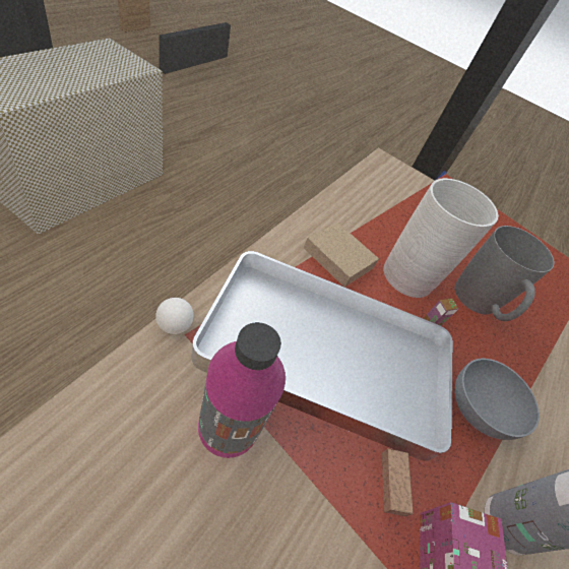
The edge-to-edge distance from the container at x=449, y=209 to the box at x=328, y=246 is 16 mm.
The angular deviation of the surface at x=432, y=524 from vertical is 0°.
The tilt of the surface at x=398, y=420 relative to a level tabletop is 0°.
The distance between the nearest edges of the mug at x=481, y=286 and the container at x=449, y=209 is 24 mm.
